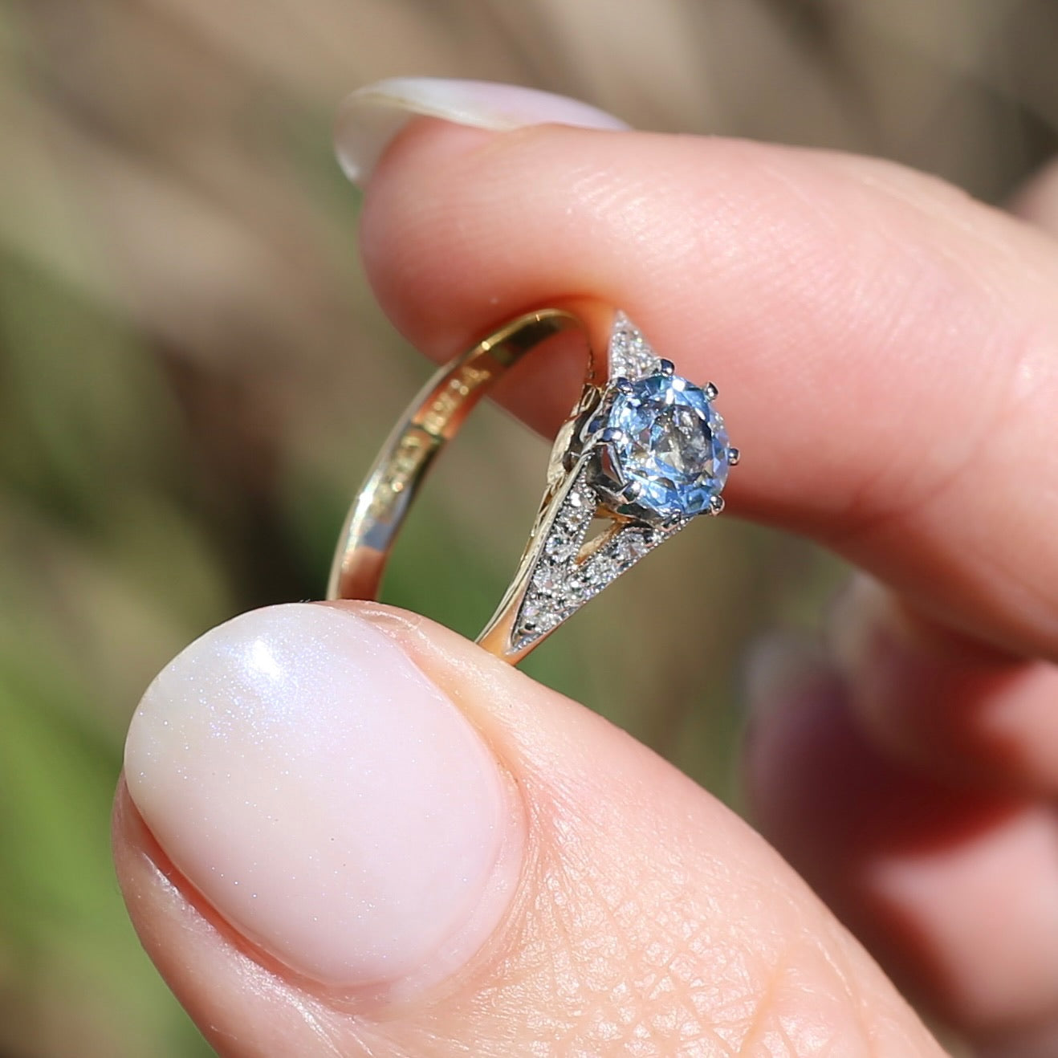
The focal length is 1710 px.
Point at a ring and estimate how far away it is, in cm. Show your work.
Pixel: (591, 471)
Endpoints: (333, 566), (714, 408)
Apparent size = √((714 − 333)² + (566 − 408)²) = 412 px
Actual size ≈ 1.5 cm
Depth = focal length × actual size ÷ apparent size = 1710 × 1.5 ÷ 412 = 6.2 cm
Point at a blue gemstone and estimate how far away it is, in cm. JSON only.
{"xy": [669, 445], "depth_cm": 6.2}
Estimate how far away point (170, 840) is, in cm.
5.4
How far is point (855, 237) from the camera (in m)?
0.072
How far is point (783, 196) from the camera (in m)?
0.071
